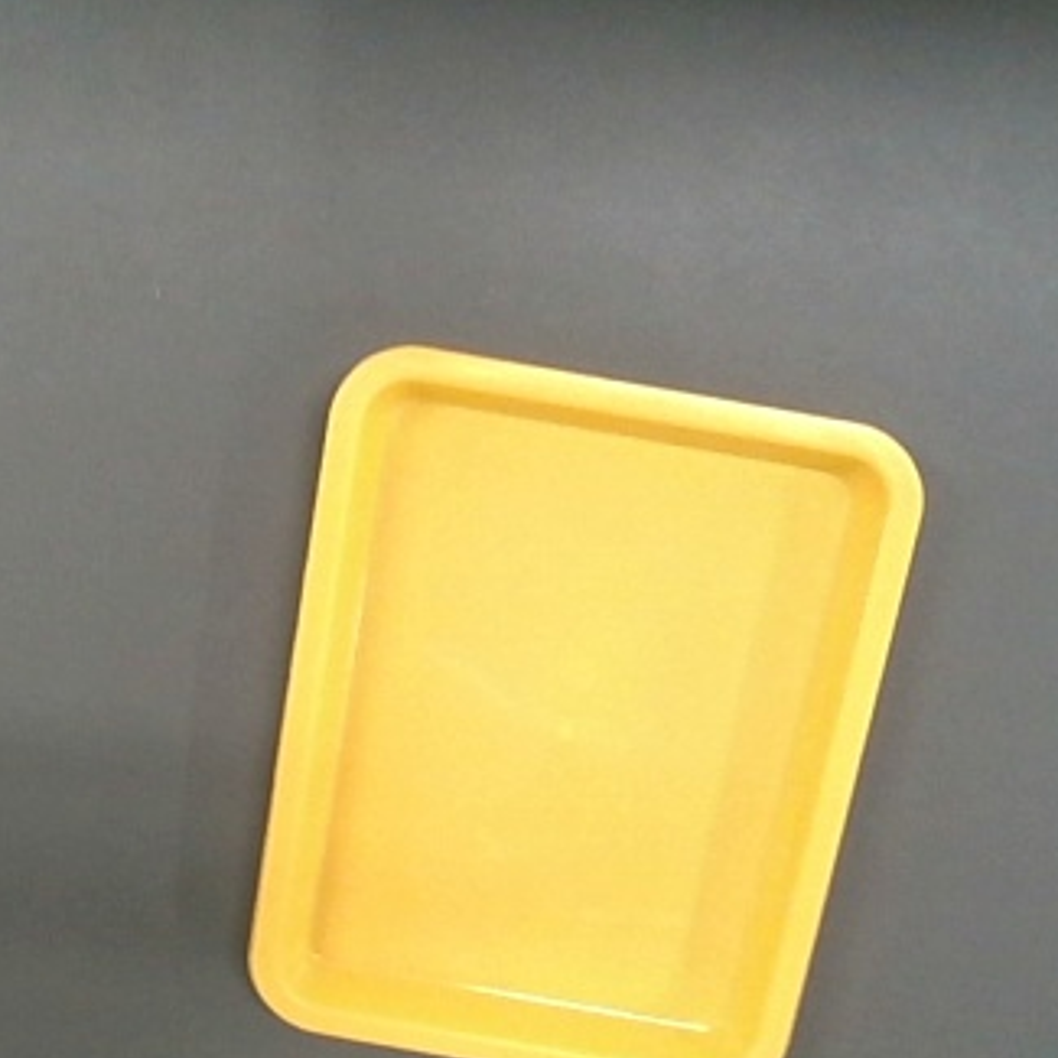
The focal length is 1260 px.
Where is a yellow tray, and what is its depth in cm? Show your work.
Pixel: (584, 721)
Edge pixels: (291, 676), (858, 777)
Size in the image = √((858 − 291)² + (777 − 676)²) = 576 px
Real size ≈ 26.8 cm
Depth = focal length × real size ÷ size in the image = 1260 × 26.8 ÷ 576 = 58.6 cm
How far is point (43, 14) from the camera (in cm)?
55.7
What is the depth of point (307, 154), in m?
0.56
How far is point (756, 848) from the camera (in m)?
0.62
